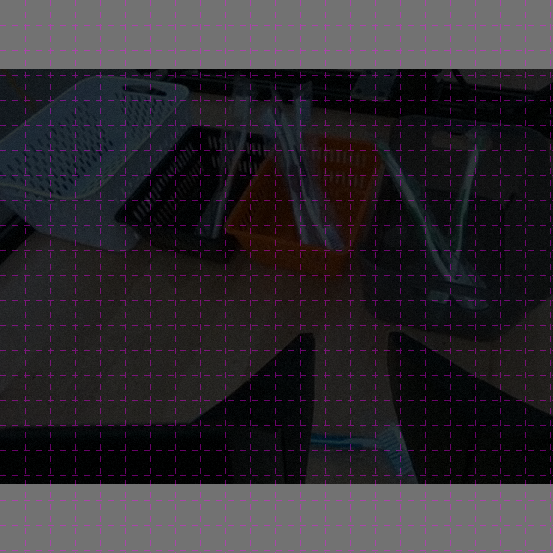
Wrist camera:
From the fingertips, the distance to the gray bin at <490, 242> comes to 12.1 inches.
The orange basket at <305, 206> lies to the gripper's left.
